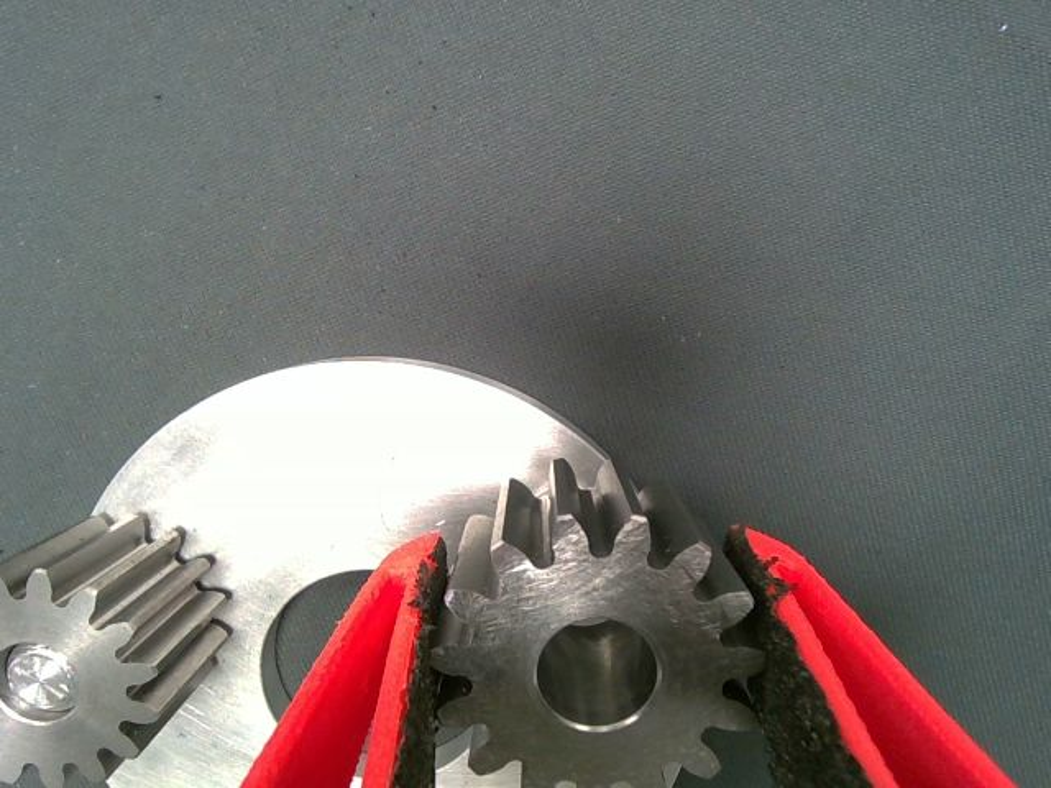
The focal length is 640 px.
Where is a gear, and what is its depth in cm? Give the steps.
Pixel: (593, 603)
Endpoints: (442, 623), (736, 623)
Apparent span = 736 - 442 = 294 px
Real span: about 3.6 cm
Depth = focal length * real span / apparent span = 640 * 3.6 / 294 = 7.8 cm
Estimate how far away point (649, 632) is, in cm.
7.6
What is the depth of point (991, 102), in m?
0.121
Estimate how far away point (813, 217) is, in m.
0.125
